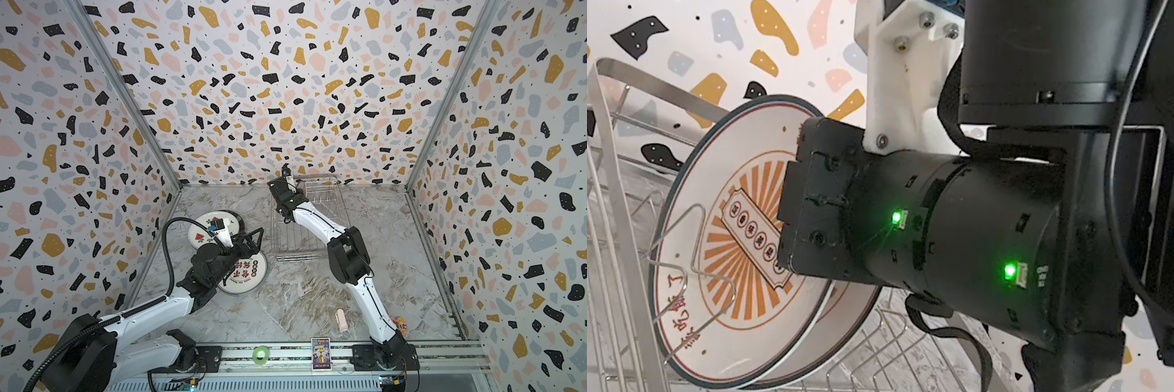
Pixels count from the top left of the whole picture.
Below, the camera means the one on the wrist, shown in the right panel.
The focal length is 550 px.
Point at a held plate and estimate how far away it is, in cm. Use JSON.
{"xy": [732, 281], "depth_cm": 34.9}
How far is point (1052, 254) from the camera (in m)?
0.15
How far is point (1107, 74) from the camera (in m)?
0.14
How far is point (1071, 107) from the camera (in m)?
0.14
